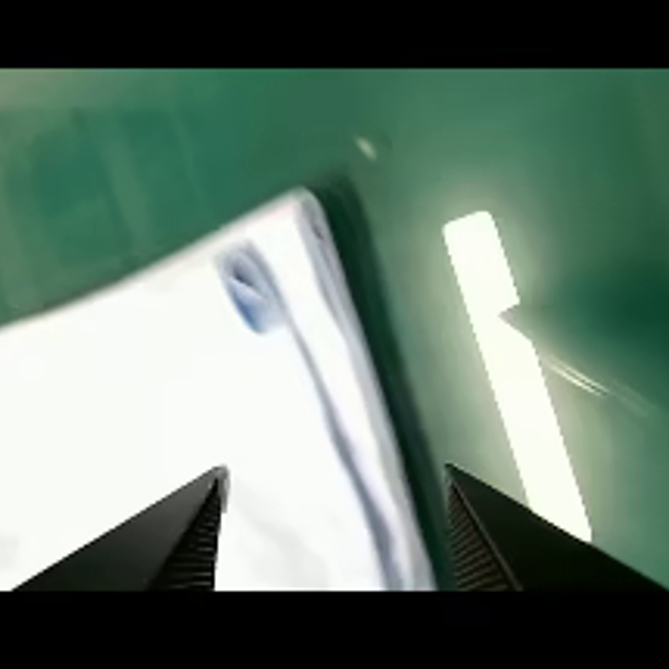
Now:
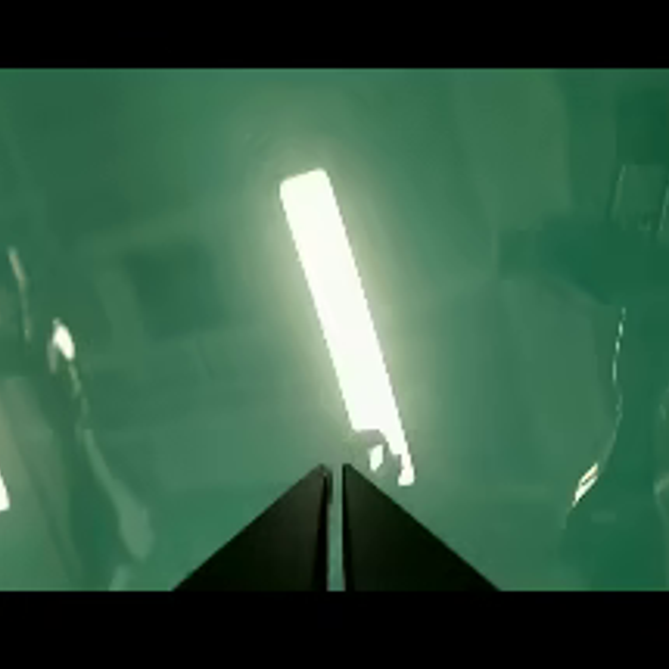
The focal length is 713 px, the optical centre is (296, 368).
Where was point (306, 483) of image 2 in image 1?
on the gripper
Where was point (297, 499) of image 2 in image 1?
on the gripper
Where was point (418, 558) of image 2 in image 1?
on the gripper
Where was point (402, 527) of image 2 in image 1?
on the gripper
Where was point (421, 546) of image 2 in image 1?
on the gripper
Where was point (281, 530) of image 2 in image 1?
on the gripper
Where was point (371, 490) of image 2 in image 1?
on the gripper
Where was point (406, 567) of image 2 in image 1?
on the gripper
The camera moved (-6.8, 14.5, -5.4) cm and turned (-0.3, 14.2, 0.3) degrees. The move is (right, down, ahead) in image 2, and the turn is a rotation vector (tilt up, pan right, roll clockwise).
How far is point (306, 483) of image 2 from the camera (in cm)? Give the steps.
Same point in image 1: it moves with the camera, so can't triangulate
Depth ≈ 15.3 cm
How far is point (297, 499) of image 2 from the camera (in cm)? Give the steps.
Same point in image 1: it moves with the camera, so can't triangulate
Depth ≈ 14.4 cm
